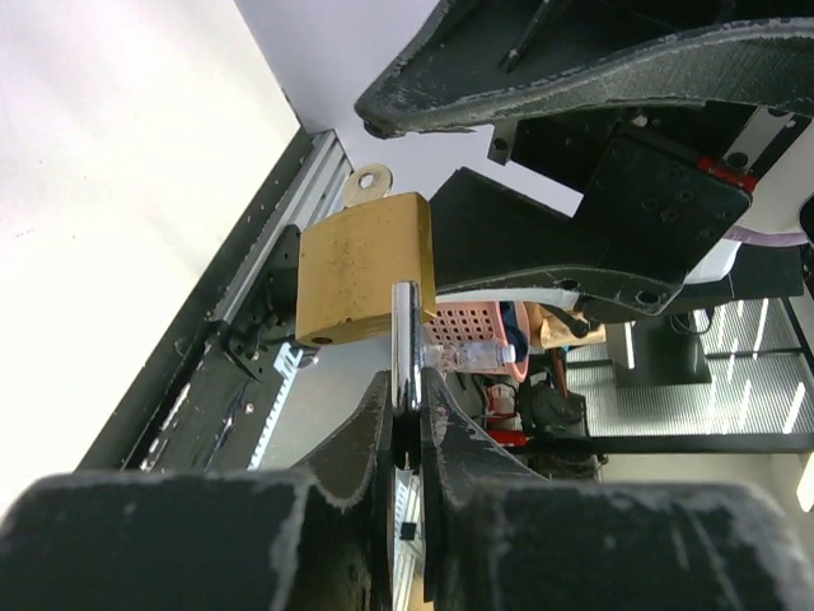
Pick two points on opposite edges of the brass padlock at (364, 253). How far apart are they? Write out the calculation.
Actual size ~ 4.3 cm
Opposite edges: (300, 256), (431, 250)
Apparent size = sqrt((431 - 300)**2 + (256 - 250)**2) = 131 px
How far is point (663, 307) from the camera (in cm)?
19.7
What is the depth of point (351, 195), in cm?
16.7
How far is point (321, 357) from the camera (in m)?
0.66
